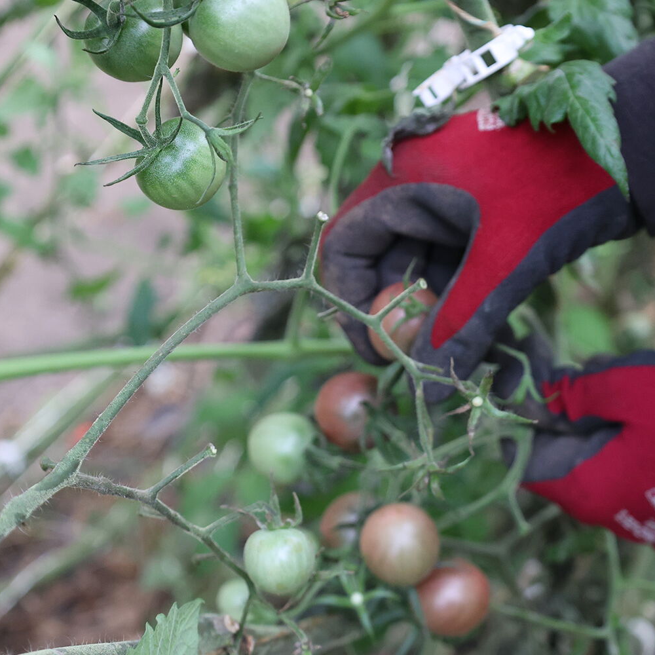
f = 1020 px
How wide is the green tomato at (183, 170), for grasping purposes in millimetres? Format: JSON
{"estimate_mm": 28}
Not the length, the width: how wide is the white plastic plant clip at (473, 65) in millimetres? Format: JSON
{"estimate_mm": 14}
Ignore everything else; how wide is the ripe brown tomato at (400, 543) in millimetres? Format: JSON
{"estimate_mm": 34}
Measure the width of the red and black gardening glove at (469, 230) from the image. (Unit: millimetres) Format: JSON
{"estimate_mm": 82}
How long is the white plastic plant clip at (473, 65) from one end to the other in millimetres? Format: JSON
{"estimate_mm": 57}
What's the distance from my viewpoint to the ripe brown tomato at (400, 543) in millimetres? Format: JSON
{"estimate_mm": 433}
